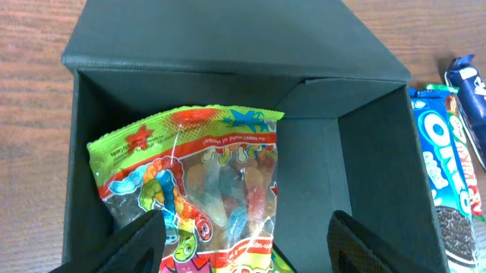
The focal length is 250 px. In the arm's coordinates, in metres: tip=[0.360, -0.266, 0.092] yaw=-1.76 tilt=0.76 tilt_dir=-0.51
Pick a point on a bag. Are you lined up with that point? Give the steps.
Bag: at (206, 178)
Spot straight below the gripper: (212, 214)
Error right in the image ≈ -0.005 m
Error up in the image ≈ 0.023 m
Image right, in the arm's axes = (cos(yaw), sin(yaw)) = (cos(-1.76), sin(-1.76)) = (-0.188, -0.982)
Image up, in the arm's axes = (-sin(yaw), cos(yaw)) = (0.982, -0.188)
Move = error right × image right + error up × image up = -0.005 × (-0.188, -0.982) + 0.023 × (0.982, -0.188) = (0.024, 0.001) m
Target = tip + move = (0.360, -0.266) + (0.024, 0.001) = (0.384, -0.265) m
Distance to move = √(0.024² + 0.001²) = 0.024 m
Lined up (within 0.02 m)? 0.024 ≥ 0.02, so no
